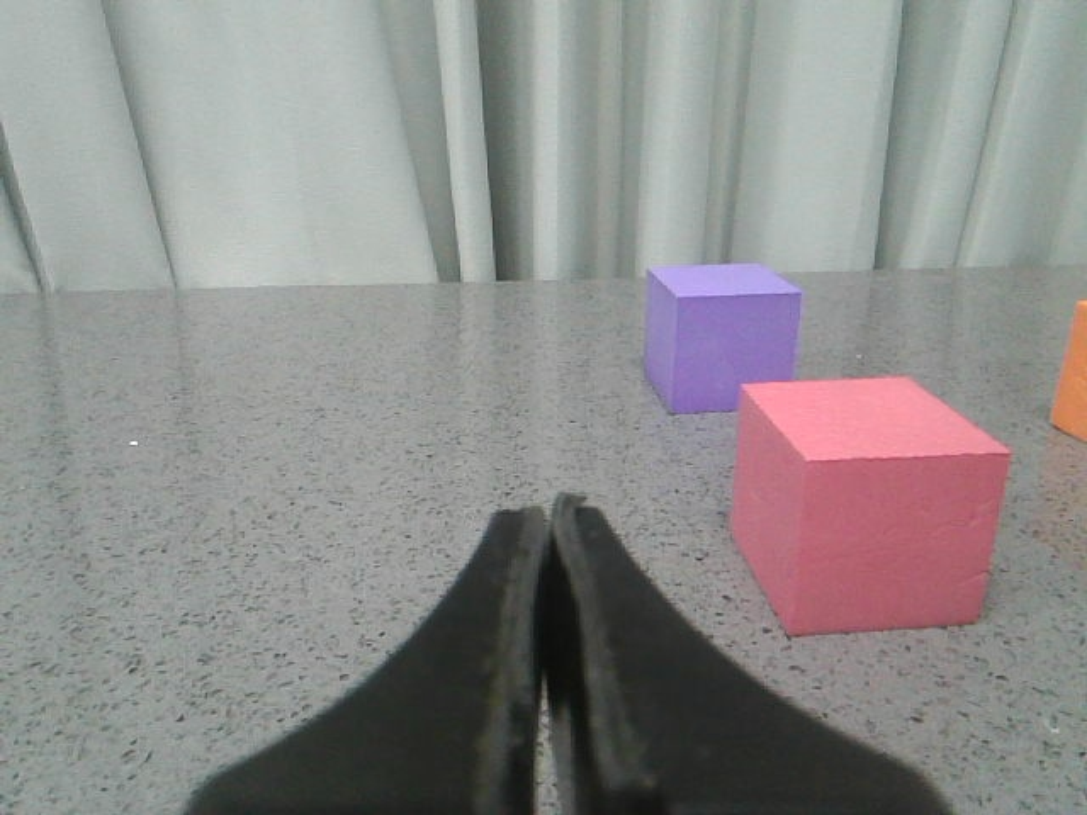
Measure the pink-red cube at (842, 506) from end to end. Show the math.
Physical span ≈ 8.6 cm
Edge pixels: (732, 511), (1002, 499)
Span in pixels = √((1002 − 732)² + (511 − 499)²) = 270 px
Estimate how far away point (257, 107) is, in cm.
60.2
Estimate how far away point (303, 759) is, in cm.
6.0
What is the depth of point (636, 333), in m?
0.53
